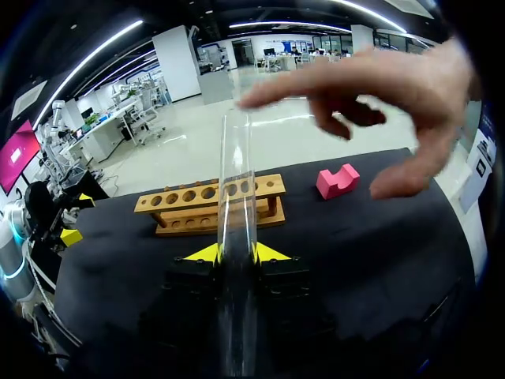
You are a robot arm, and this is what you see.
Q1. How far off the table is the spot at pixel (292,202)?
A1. Around 0.0cm.

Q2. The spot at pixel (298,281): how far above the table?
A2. Around 16.2cm.

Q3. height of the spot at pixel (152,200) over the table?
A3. Around 8.2cm.

